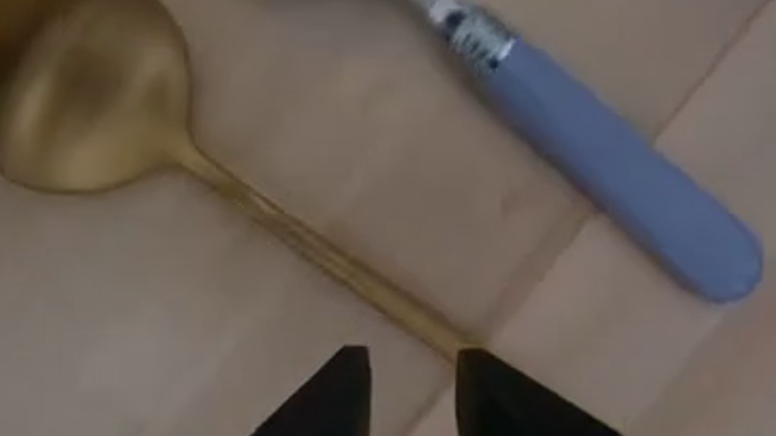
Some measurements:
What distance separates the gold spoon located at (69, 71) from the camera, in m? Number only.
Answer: 0.116
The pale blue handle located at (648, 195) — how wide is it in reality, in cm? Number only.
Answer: 1.7
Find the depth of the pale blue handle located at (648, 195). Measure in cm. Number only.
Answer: 15.5
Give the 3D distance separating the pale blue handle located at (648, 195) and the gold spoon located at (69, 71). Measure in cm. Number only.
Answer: 12.1
